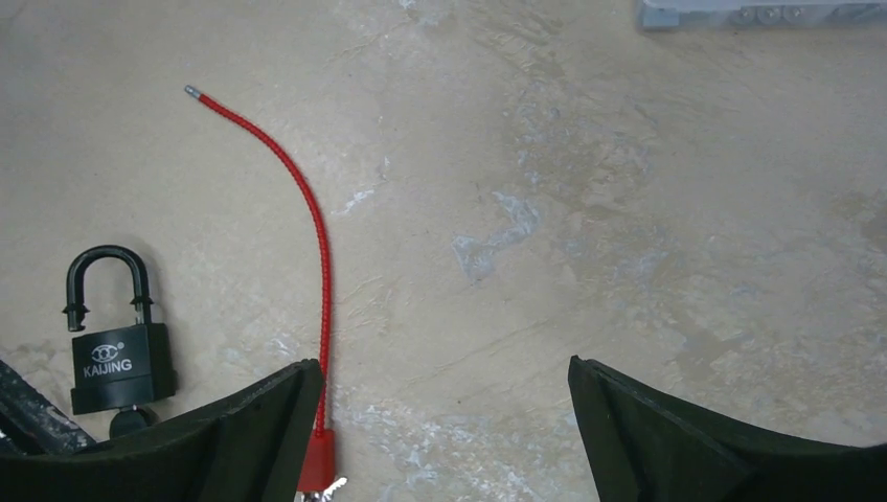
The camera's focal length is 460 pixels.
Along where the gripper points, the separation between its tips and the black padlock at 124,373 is 3 in.
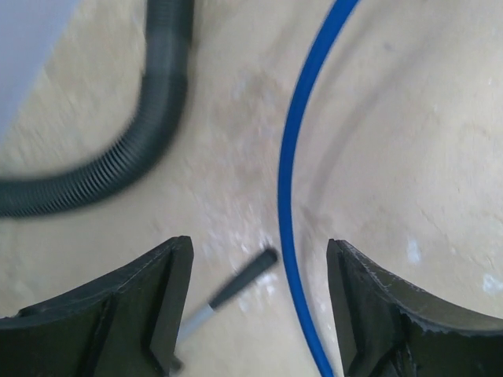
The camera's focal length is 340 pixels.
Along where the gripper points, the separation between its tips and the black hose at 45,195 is 5 in.
